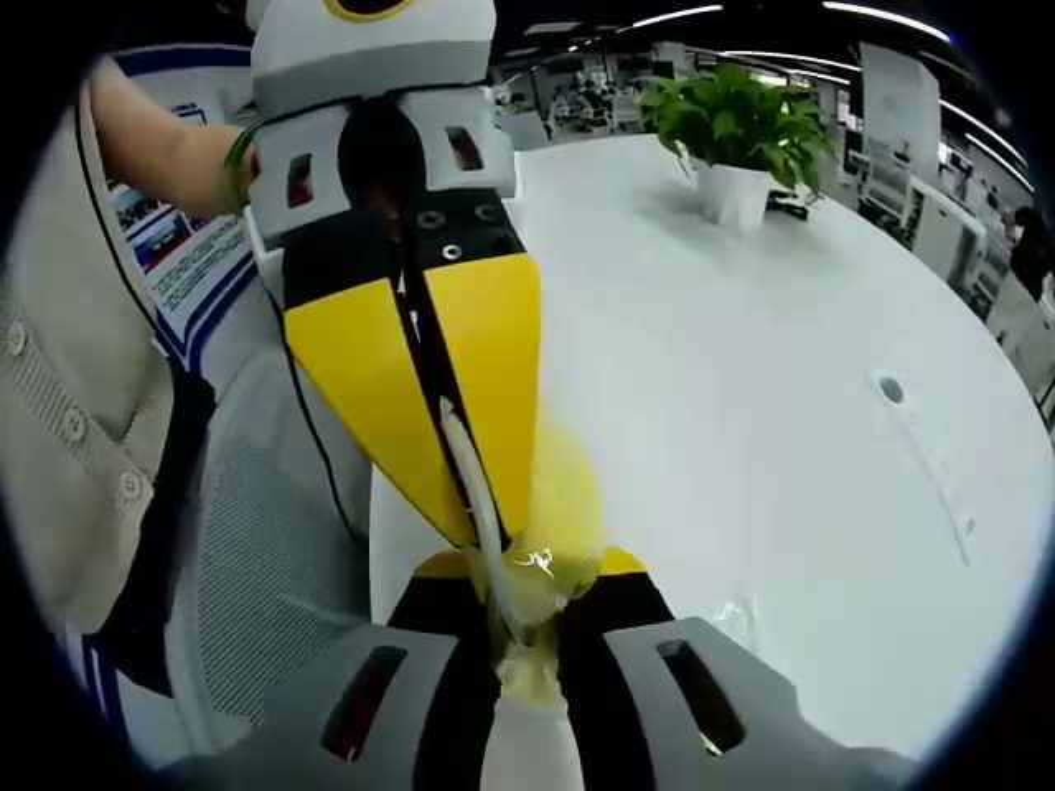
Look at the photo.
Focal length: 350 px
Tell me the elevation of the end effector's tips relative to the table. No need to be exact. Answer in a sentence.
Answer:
I'd estimate 14 cm.
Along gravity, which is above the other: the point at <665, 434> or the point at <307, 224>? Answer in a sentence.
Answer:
It's the point at <307, 224>.
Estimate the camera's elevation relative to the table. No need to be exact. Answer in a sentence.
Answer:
The camera is at 27 cm.
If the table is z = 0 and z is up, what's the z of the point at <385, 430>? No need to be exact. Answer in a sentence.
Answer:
Its height is 23 cm.
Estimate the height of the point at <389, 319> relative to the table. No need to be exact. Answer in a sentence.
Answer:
It's 24 cm up.
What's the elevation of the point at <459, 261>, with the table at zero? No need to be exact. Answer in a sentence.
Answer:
Its height is 24 cm.
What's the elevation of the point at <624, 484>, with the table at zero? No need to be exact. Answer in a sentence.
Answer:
It's 0 cm up.
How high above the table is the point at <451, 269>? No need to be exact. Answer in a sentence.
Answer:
Its height is 24 cm.
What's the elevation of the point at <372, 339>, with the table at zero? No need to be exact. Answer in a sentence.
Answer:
It's 24 cm up.
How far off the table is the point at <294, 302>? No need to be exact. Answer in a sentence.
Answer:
It's 25 cm up.
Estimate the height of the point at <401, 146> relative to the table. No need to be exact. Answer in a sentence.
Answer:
Its height is 27 cm.
